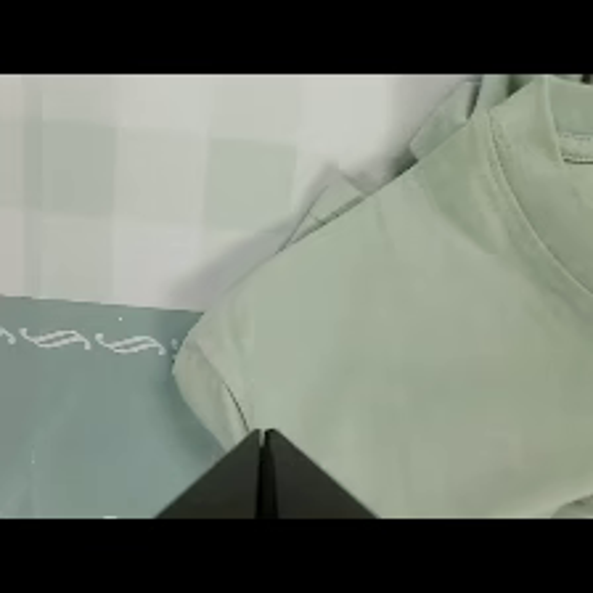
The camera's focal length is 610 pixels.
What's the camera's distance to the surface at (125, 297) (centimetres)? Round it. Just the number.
30
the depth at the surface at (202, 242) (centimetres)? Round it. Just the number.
29
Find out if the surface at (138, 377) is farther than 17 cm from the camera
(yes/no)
yes
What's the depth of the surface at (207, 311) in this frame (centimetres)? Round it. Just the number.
30
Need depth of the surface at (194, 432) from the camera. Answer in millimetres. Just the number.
321
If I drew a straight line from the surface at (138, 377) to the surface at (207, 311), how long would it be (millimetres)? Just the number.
50
